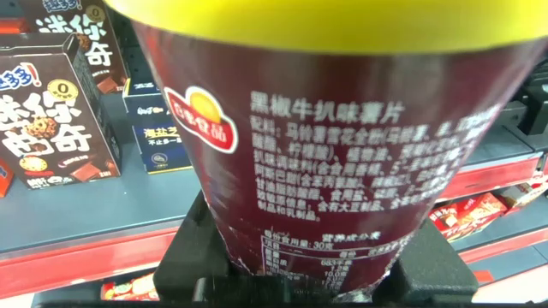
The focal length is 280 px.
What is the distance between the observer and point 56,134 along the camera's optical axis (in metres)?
0.253

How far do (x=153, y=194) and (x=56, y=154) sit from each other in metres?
0.097

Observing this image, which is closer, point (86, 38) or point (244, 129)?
point (244, 129)

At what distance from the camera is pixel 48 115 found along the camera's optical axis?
0.781 ft

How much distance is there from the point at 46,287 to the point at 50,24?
0.963 ft

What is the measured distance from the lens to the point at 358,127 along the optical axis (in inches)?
1.45

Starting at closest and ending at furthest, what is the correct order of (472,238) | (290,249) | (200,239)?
(290,249), (200,239), (472,238)

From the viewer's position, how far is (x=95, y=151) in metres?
0.280

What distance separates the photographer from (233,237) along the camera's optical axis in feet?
0.222

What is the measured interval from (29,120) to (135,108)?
0.084 metres

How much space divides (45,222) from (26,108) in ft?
0.367

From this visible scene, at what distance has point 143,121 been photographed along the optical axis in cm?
27.0

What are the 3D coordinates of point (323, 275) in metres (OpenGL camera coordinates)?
(0.012, -0.028, -0.066)

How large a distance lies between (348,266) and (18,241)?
12.50 inches

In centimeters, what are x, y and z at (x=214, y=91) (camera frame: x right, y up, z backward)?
(-0.8, 0.9, -3.8)

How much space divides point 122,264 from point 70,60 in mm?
192

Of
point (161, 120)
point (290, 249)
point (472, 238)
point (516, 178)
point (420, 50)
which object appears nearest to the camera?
point (420, 50)

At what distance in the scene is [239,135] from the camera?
1.66 inches

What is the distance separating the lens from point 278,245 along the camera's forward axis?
0.198 ft

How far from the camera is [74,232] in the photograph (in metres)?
0.266

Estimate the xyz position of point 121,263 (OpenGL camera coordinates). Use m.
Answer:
(-0.150, -0.104, -0.275)

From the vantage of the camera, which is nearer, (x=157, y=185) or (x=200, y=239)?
(x=200, y=239)
